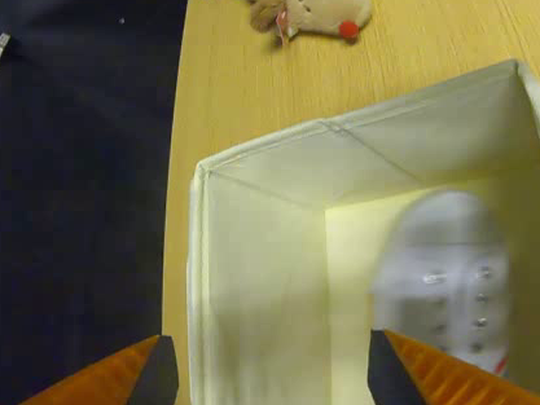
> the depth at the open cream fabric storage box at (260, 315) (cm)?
28.2 centimeters
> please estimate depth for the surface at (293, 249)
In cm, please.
32.6 centimeters
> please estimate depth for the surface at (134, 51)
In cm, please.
92.1 centimeters
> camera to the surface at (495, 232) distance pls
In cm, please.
27.8 centimeters
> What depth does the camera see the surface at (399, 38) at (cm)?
38.1 centimeters
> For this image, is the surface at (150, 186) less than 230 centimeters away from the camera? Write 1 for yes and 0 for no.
1
